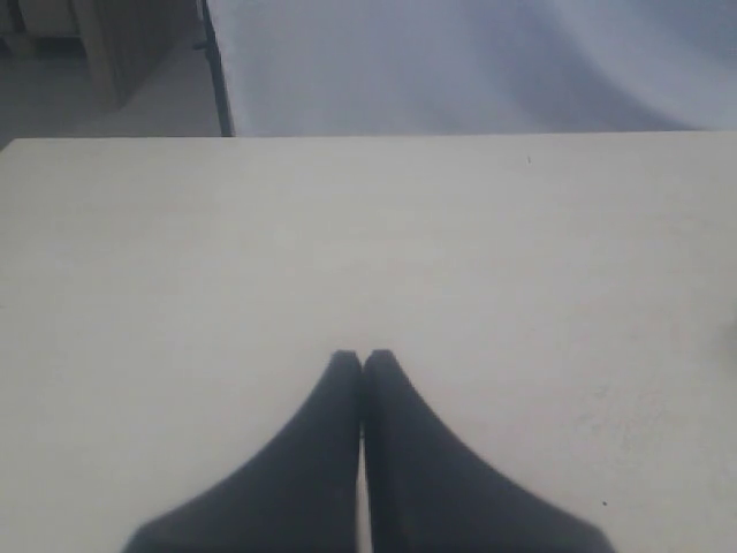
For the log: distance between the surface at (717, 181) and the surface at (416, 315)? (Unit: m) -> ~0.37 m.
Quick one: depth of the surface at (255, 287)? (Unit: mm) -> ~431 mm.
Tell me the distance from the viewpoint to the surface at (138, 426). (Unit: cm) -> ~33 cm.
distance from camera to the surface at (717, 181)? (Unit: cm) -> ~57 cm.
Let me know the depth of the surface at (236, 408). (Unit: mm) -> ~338 mm.
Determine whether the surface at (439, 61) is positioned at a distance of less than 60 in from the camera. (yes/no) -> Yes.
